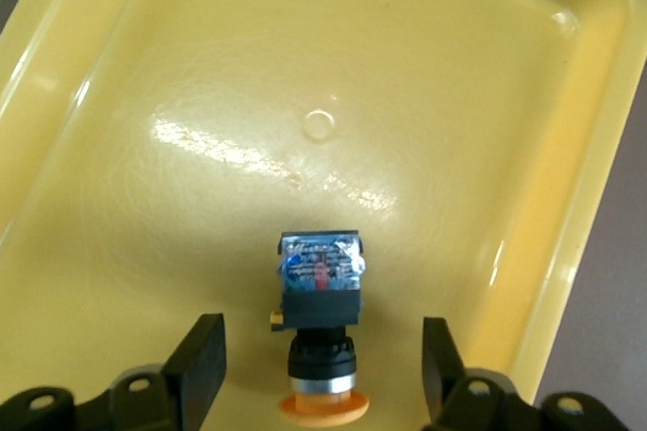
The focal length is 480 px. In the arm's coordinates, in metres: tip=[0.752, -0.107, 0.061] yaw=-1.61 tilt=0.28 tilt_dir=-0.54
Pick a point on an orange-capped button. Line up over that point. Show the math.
Orange-capped button: at (318, 327)
Spot straight below the gripper: (320, 320)
Gap right in the picture ≈ 0.000 m
Gap up in the picture ≈ -0.002 m
Picture right, in the arm's axes = (cos(yaw), sin(yaw)) = (cos(-1.61), sin(-1.61)) = (-0.039, -0.999)
Picture up, in the arm's axes = (-sin(yaw), cos(yaw)) = (0.999, -0.039)
Move = gap right * picture right + gap up * picture up = 0.000 * (-0.039, -0.999) + (-0.002) * (0.999, -0.039) = (-0.002, 0.000) m
New position = tip + move = (0.752, -0.107) + (-0.002, 0.000) = (0.750, -0.107) m
Distance to move = sqrt((-0.002)^2 + 0.000^2) = 0.002 m
Lined up before the move (within 0.02 m)? 0.002 < 0.02, so yes
